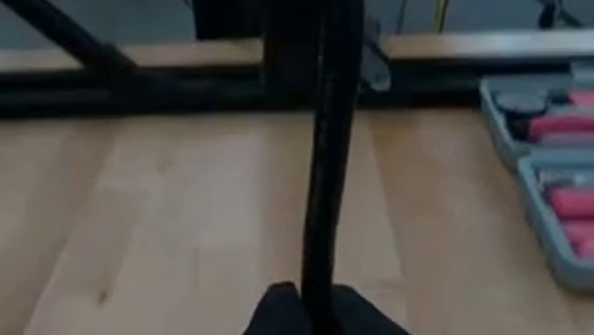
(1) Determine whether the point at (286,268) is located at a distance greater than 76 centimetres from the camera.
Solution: No.
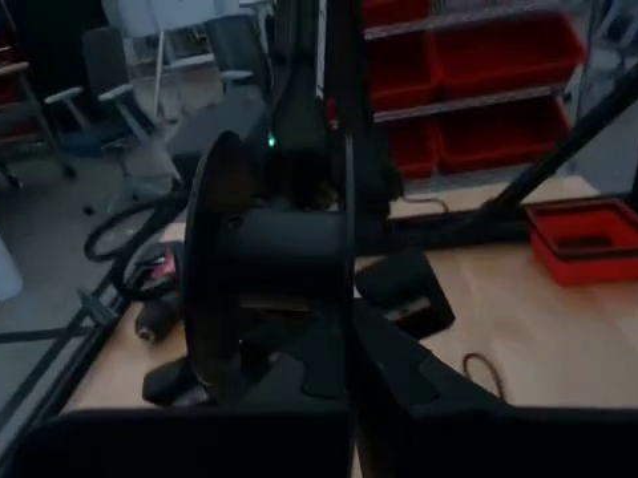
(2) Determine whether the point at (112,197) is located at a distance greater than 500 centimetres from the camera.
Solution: No.
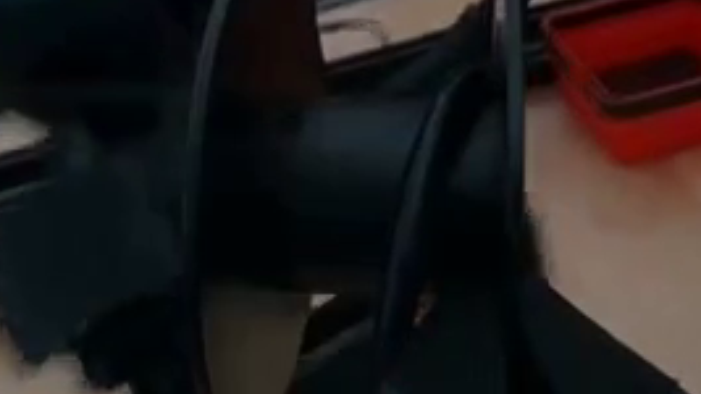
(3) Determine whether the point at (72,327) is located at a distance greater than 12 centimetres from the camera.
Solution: Yes.
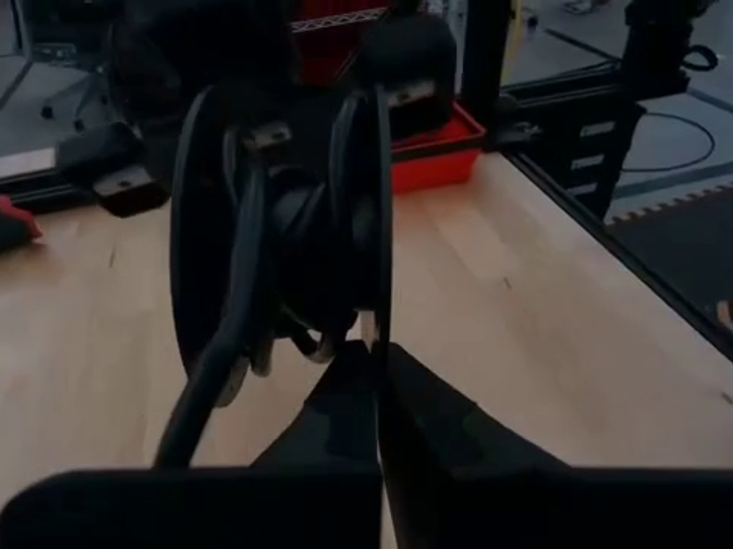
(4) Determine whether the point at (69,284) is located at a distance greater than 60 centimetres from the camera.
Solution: No.
